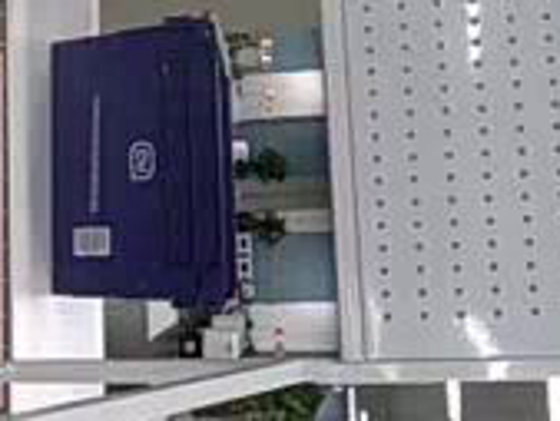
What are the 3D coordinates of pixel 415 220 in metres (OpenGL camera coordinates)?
(0.091, -0.006, -0.524)

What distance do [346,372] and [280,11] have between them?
227.4 cm

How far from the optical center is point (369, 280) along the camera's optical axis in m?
0.519

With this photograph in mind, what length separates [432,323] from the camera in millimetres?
515

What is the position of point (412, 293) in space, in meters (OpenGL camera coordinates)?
(0.087, -0.056, -0.518)

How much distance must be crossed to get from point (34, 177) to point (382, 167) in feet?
2.879

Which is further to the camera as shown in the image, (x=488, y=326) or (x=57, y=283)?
(x=57, y=283)

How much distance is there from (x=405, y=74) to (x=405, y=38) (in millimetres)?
28

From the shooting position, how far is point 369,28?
1.783 feet

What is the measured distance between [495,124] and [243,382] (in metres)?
0.254

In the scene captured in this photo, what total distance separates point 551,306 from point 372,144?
0.158 meters

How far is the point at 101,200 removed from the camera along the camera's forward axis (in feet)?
4.293

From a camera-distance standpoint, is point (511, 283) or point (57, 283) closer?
point (511, 283)

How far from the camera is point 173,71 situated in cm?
132.0

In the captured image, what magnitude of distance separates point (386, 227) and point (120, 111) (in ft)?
2.963

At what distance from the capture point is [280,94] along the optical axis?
1458mm

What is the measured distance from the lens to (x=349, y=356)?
0.511 m

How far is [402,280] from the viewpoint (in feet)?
1.702

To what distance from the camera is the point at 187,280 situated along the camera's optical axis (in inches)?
50.55

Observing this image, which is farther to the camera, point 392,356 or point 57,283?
point 57,283

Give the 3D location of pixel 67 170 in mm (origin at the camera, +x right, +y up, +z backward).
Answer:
(-402, 75, -1318)
